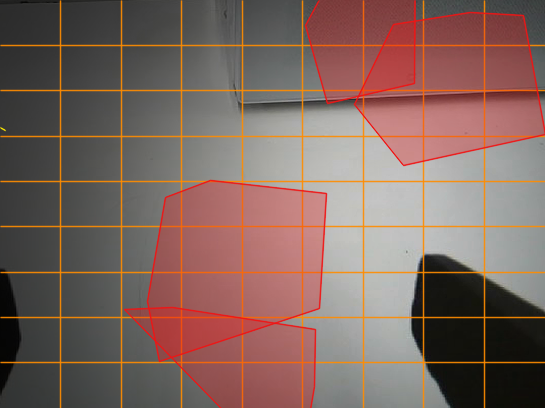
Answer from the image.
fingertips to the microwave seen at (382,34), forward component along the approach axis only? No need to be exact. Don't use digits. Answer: Thirty-nine centimetres.
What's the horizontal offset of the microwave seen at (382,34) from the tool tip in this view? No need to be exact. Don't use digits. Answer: Right by sixteen centimetres.
